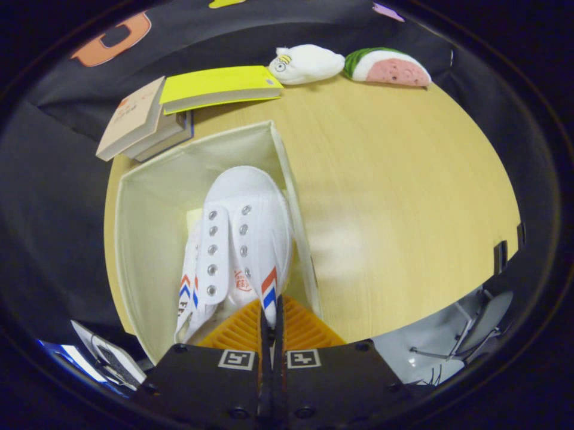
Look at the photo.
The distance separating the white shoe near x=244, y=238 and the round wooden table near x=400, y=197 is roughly 26 centimetres.
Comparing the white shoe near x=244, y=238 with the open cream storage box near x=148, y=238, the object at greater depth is the open cream storage box.
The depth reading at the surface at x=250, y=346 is 7 centimetres.
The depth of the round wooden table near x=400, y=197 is 28 centimetres.
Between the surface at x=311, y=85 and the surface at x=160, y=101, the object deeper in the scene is the surface at x=311, y=85.
